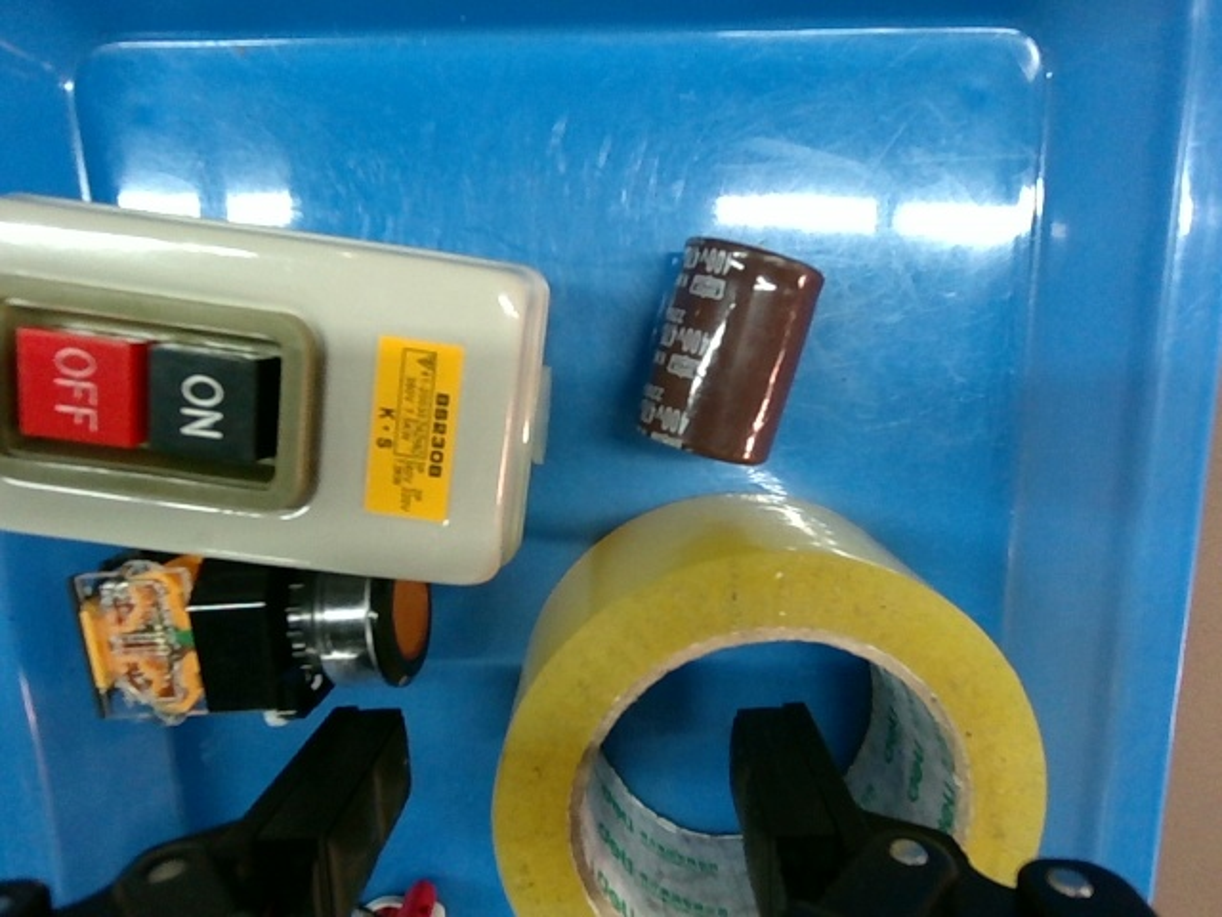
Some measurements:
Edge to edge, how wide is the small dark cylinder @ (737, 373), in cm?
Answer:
Roughly 2.9 cm.
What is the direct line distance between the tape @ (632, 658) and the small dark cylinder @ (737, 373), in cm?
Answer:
Roughly 5.9 cm.
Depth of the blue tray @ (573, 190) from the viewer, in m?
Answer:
Roughly 0.164 m.
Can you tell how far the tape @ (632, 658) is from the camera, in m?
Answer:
Roughly 0.138 m.
